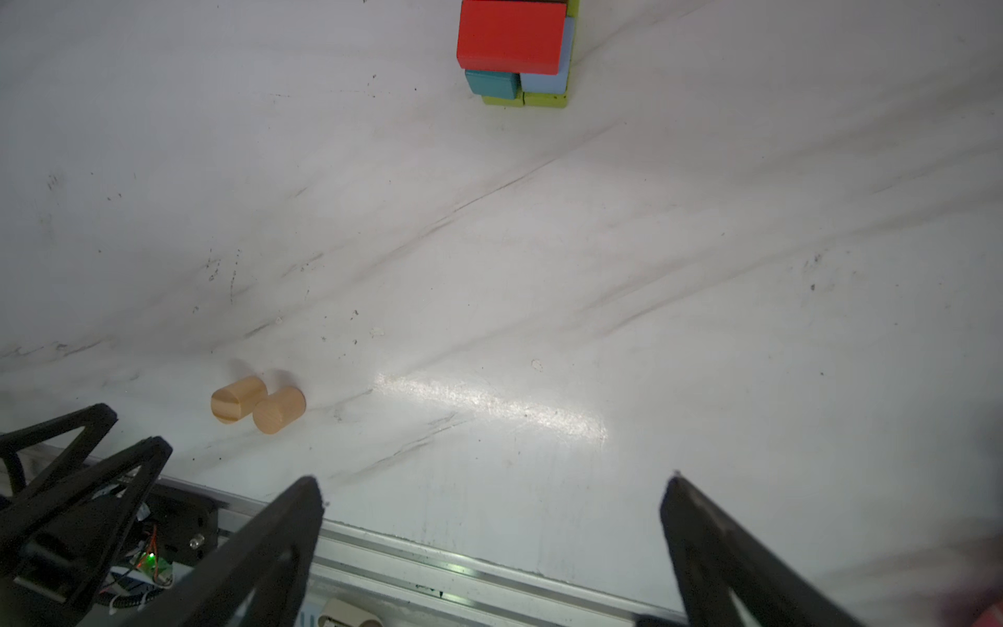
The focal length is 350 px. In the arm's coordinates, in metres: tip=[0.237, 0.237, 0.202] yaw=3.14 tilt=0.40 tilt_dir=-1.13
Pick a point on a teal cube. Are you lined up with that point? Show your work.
Teal cube: at (489, 83)
Where the gripper would land: (528, 337)
Gap right in the image ≈ -0.024 m
Gap up in the image ≈ 0.164 m
Image right, in the arm's axes = (cos(yaw), sin(yaw)) = (cos(3.14), sin(3.14)) = (-1.000, 0.002)
Image up, in the arm's axes = (-sin(yaw), cos(yaw)) = (-0.002, -1.000)
Move = gap right · image right + gap up · image up = -0.024 · (-1.000, 0.002) + 0.164 · (-0.002, -1.000) = (0.024, -0.164) m
New position = tip + move = (0.237, 0.237) + (0.024, -0.164) = (0.261, 0.073) m
Length of the move = √(0.024² + (-0.164)²) = 0.166 m
Lined up (within 0.02 m)? 0.166 ≥ 0.02, so no
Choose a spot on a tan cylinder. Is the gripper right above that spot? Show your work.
Tan cylinder: at (283, 406)
Where the gripper would land: (528, 337)
Gap right in the image ≈ -0.206 m
Gap up in the image ≈ -0.058 m
Image right, in the arm's axes = (cos(yaw), sin(yaw)) = (cos(3.14), sin(3.14)) = (-1.000, 0.002)
Image up, in the arm's axes = (-sin(yaw), cos(yaw)) = (-0.002, -1.000)
Move = gap right · image right + gap up · image up = -0.206 · (-1.000, 0.002) + (-0.058) · (-0.002, -1.000) = (0.206, 0.058) m
New position = tip + move = (0.237, 0.237) + (0.206, 0.058) = (0.443, 0.295) m
Length of the move = √(0.206² + 0.058²) = 0.214 m
Lined up (within 0.02 m)? 0.214 ≥ 0.02, so no
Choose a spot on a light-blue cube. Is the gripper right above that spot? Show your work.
Light-blue cube: at (538, 83)
Where the gripper would land: (528, 337)
Gap right in the image ≈ 0.007 m
Gap up in the image ≈ 0.164 m
Image right, in the arm's axes = (cos(yaw), sin(yaw)) = (cos(3.14), sin(3.14)) = (-1.000, 0.002)
Image up, in the arm's axes = (-sin(yaw), cos(yaw)) = (-0.002, -1.000)
Move = gap right · image right + gap up · image up = 0.007 · (-1.000, 0.002) + 0.164 · (-0.002, -1.000) = (-0.007, -0.164) m
New position = tip + move = (0.237, 0.237) + (-0.007, -0.164) = (0.230, 0.073) m
Length of the move = √((-0.007)² + (-0.164)²) = 0.164 m
Lined up (within 0.02 m)? 0.164 ≥ 0.02, so no
